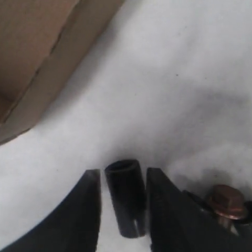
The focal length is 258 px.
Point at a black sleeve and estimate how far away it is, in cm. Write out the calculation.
Position in the image: (127, 201)
Opposite edges: (120, 160), (136, 237)
Apparent size = √((136 - 120)² + (237 - 160)²) = 79 px
Real size ≈ 3.6 cm
Distance = focal length × real size / apparent size = 258 × 3.6 / 79 = 11.8 cm
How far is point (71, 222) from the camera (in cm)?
7.4
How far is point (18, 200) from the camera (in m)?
0.145
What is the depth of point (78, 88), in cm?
14.2
